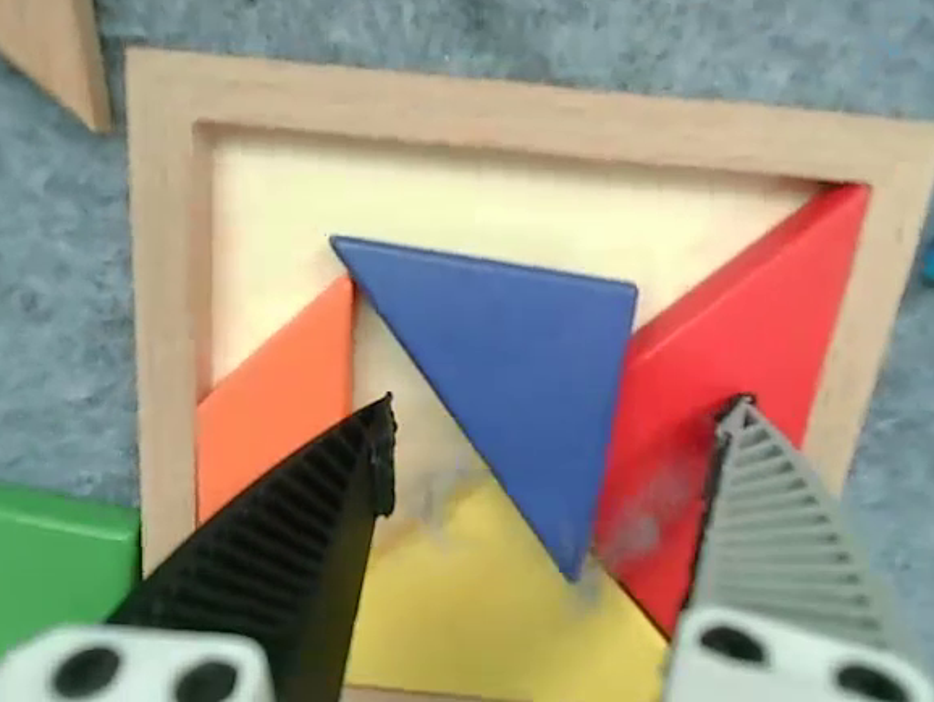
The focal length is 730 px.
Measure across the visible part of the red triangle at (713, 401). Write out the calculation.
Actual size ≈ 6.9 cm
Edge pixels: (654, 621), (757, 240)
Size in pixels = √((757 − 654)² + (621 − 240)²) = 395 px
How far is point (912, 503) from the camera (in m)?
0.135
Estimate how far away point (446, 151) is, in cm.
11.5
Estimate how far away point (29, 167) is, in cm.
11.9
